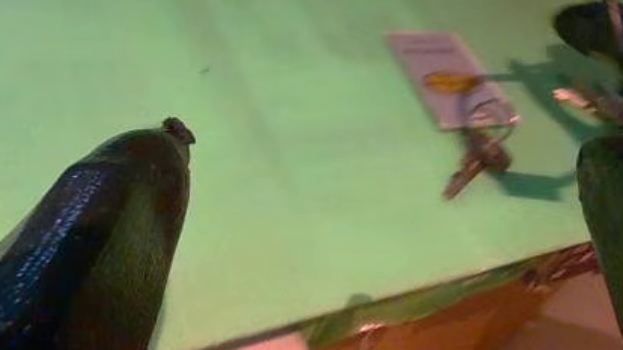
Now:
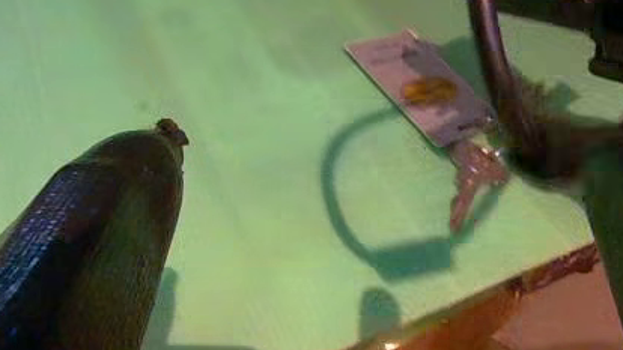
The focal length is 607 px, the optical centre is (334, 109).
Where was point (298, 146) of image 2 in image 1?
[341, 122]
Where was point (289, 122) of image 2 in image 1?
[333, 100]
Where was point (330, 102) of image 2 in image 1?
[371, 87]
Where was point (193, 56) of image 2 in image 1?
[248, 33]
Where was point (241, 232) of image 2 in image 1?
[286, 190]
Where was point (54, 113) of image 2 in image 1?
[123, 68]
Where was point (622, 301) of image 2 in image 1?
on the gripper
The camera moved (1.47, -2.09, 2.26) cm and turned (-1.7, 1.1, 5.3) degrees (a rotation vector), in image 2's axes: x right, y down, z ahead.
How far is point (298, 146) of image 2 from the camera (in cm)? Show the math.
Match in image 1: (341, 122)
Lens distortion: small
Corrected for the turn = (341, 122) rotated by (1.7, -1.1, -5.3) degrees = (330, 104)
Shift in y = 104 - 146 = -42 px
Pixels from centre = 104 - 109 = -5 px
Depth = (focal length * move down - pixels from centre * move ahead) / shift = (607 * (-2.09) - (-5) * 2.26) / (-42) = (-1268.63 - (-11.3)) / (-42) = -1257.33 / (-42) = 29.9 cm
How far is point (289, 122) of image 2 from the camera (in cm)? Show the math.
Match in image 1: (333, 100)
Lens distortion: small
Corrected for the turn = (333, 100) rotated by (1.7, -1.1, -5.3) degrees = (320, 83)
Shift in y = 83 - 122 = -39 px
Pixels from centre = 83 - 109 = -26 px
Depth = (focal length * move down - pixels from centre * move ahead) / shift = (607 * (-2.09) - (-26) * 2.26) / (-39) = (-1268.63 - (-58.76)) / (-39) = -1209.87 / (-39) = 31.0 cm
